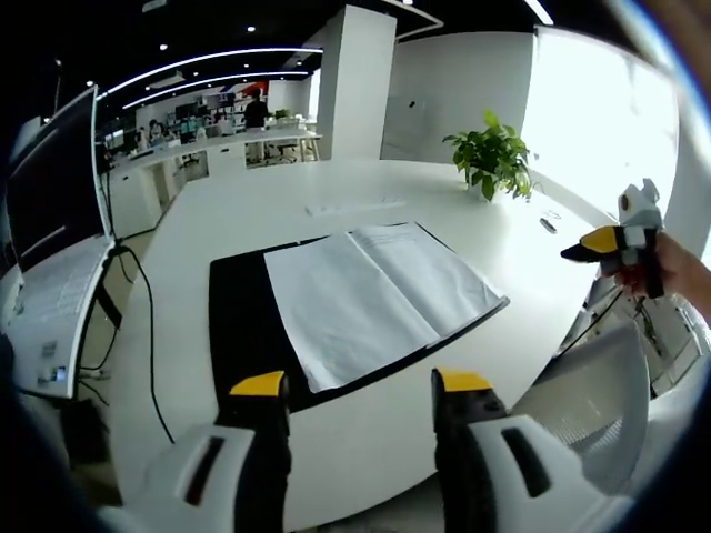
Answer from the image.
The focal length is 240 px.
The distance from the camera to the spot at pixel (277, 144) exceeds that to the spot at pixel (537, 150) by 6.4 ft.
Comparing how far the spot at pixel (369, 114) and the spot at pixel (277, 219) are from the camera, the farther is the spot at pixel (369, 114).
Seen from the camera, the spot at pixel (410, 130) lies at a depth of 10.0 ft.
Seen from the camera, the spot at pixel (300, 370) lies at a depth of 0.8 ft.
Along the camera's viewing axis, the spot at pixel (318, 210) is 2.0 ft out.
The 3D distance between the spot at pixel (300, 370) and the spot at pixel (369, 114) comes to 10.4 ft.
